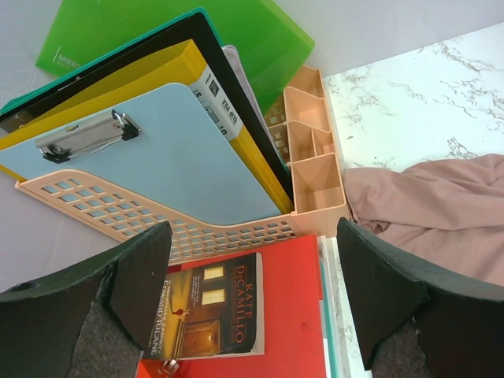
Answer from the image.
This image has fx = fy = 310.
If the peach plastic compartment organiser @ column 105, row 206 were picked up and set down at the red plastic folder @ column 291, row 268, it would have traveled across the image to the right.
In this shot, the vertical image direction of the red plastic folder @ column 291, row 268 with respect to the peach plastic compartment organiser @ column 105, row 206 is down.
